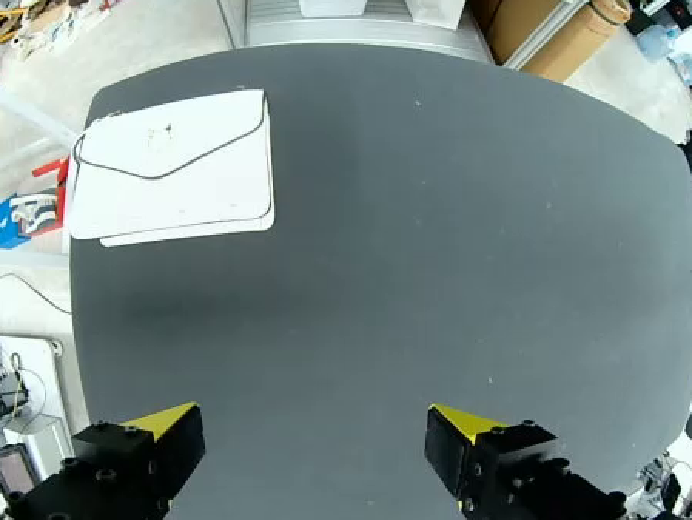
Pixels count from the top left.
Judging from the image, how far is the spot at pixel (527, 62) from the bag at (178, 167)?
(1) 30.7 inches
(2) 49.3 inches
2
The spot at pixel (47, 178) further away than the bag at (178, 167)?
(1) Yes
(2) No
1
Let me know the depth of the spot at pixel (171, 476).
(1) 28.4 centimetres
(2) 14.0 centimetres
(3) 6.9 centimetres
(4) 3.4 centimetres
3
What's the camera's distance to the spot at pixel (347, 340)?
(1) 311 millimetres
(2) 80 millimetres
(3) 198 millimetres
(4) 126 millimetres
1
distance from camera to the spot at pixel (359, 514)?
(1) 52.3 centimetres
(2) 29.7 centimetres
2
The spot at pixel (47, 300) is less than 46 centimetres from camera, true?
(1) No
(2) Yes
1
